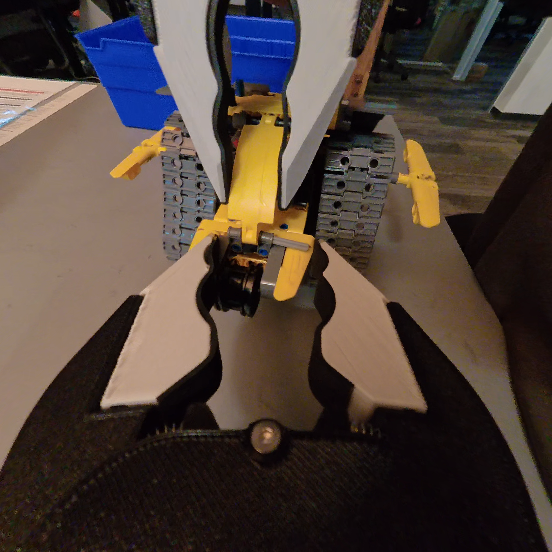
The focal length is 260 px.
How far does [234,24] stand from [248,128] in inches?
17.05

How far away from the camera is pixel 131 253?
0.768 feet

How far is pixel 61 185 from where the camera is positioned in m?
0.287

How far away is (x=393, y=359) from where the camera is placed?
7.4cm

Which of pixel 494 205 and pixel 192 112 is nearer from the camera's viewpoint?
pixel 192 112

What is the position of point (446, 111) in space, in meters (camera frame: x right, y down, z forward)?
(1.585, -1.537, 2.455)

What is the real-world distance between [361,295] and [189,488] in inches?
2.93

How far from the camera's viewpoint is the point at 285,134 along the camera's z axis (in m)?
0.110

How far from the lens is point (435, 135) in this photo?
6.952 feet

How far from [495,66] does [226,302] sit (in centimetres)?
511.9

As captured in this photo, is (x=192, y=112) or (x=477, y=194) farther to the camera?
(x=477, y=194)

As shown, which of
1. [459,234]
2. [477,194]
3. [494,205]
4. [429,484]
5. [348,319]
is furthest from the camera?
[477,194]

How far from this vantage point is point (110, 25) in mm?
337

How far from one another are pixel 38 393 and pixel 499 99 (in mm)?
3492

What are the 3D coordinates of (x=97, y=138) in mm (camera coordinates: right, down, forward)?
(-248, -191, 355)

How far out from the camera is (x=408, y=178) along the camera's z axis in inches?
6.18

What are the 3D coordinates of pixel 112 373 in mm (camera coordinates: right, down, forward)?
(-42, 25, 68)

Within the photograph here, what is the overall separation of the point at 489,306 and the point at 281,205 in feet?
0.672

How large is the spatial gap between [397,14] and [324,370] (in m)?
3.960

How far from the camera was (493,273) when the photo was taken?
0.218 m

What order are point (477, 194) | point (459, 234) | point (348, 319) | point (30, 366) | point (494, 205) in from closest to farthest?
point (348, 319) < point (30, 366) < point (494, 205) < point (459, 234) < point (477, 194)

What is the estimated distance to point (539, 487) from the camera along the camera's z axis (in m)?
0.150
